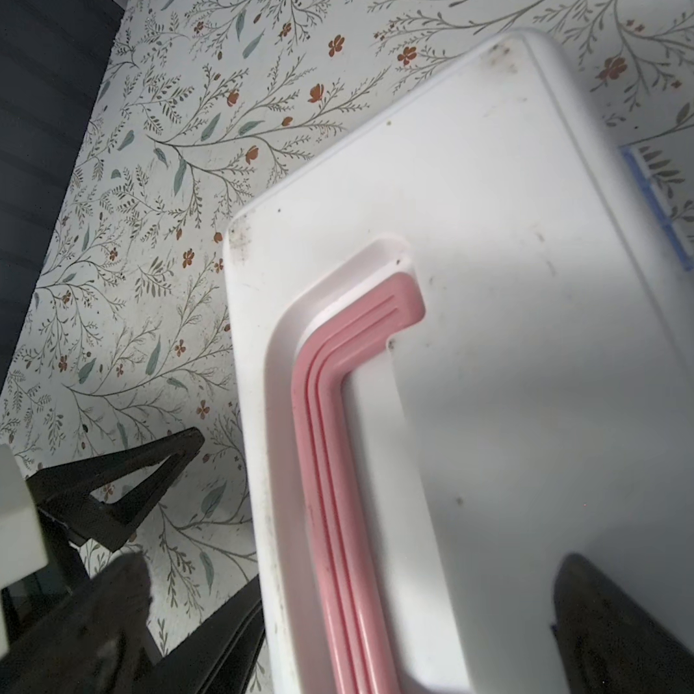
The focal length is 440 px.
Q1. Approach-axis distance from fingertips to the pink handle at (331,423), please. In cm, please. Digits only.
A1. 5

